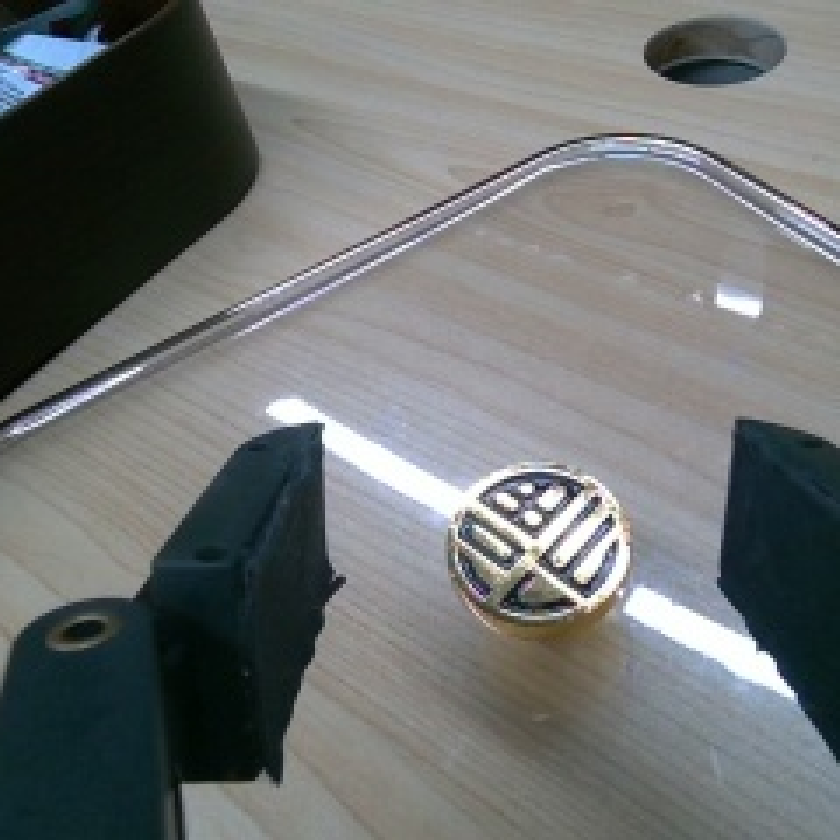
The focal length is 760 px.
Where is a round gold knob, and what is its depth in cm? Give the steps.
Location: (540, 533)
Opposite edges: (449, 549), (628, 549)
Span in pixels = 628 - 449 = 179 px
Real span: about 3.1 cm
Distance from the camera = focal length * real span / span in pixels = 760 * 3.1 / 179 = 13.2 cm
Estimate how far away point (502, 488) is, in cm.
14.2
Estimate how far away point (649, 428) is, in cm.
18.2
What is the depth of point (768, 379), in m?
0.185
